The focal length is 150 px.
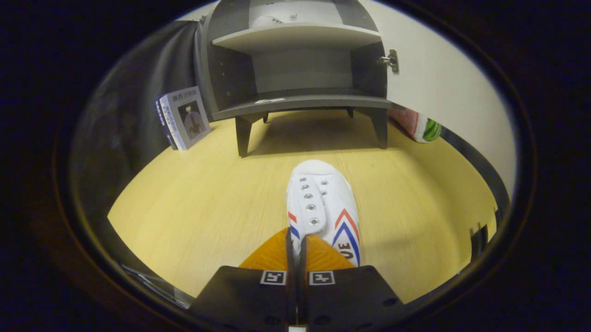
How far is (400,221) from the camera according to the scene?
0.179m

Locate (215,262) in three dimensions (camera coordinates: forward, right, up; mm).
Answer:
(158, -124, -153)

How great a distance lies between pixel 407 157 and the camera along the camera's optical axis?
11.52 inches

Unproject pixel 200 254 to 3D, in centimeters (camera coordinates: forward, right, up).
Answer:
(16.6, -15.8, -15.0)

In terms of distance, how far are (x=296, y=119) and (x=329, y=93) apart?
209 mm

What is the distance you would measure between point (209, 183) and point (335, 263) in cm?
30.6

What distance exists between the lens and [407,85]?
6.16 inches

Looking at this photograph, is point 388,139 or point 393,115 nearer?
point 388,139

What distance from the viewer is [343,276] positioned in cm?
6.1

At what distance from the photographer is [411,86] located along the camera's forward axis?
0.148 m

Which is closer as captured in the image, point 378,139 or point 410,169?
point 410,169

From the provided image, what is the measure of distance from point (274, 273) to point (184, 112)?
0.607 metres

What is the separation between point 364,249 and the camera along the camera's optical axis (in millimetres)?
158

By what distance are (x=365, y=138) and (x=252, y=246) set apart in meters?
0.387

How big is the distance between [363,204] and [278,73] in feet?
1.691

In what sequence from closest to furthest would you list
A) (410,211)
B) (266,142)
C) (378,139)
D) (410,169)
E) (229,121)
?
1. (410,211)
2. (410,169)
3. (378,139)
4. (266,142)
5. (229,121)

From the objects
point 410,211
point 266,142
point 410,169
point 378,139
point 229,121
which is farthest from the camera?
point 229,121

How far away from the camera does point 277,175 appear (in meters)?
0.292

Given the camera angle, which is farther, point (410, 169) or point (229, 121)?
point (229, 121)

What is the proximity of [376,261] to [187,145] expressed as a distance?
25.58 inches

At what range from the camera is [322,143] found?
36.6cm

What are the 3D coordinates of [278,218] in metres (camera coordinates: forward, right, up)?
(0.219, -0.032, -0.082)

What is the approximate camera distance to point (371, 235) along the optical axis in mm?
172
